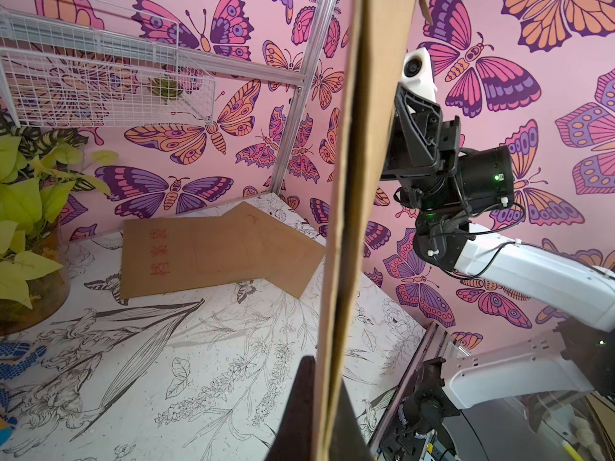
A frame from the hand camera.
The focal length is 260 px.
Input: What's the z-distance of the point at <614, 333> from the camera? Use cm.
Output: 28.3 centimetres
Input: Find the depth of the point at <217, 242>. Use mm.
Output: 742 millimetres
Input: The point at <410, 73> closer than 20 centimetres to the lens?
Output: no
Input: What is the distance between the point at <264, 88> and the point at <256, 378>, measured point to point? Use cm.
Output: 71.4 centimetres
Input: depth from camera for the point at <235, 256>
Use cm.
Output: 72.9 centimetres
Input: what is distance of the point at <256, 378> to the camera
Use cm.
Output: 52.3 centimetres
